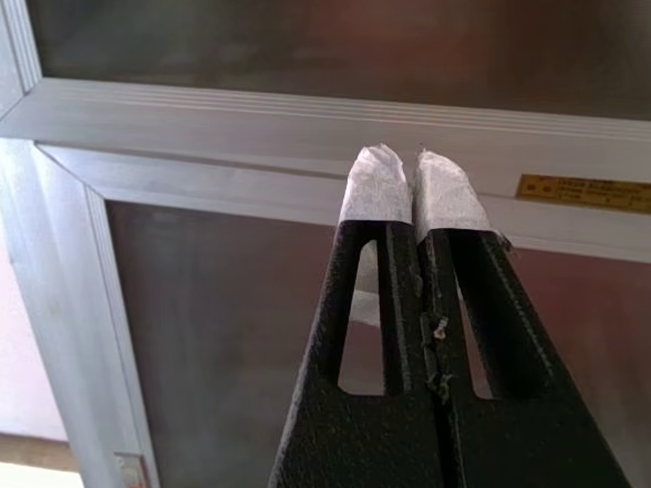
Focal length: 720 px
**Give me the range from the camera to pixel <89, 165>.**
The distance between the lens and pixel <89, 165> is 16.2 in.

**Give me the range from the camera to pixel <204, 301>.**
The distance between the lens and pixel <204, 301> is 19.7 in.

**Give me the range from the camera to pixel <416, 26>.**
The distance between the lens and pixel <416, 26> is 14.3 in.

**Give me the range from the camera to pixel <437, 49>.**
The distance between the lens and pixel <437, 49> is 14.6 in.

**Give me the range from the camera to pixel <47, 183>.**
The distance between the lens and pixel <47, 183> is 16.8 in.

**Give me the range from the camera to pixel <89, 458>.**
The distance between the lens and pixel <89, 458> is 26.2 in.

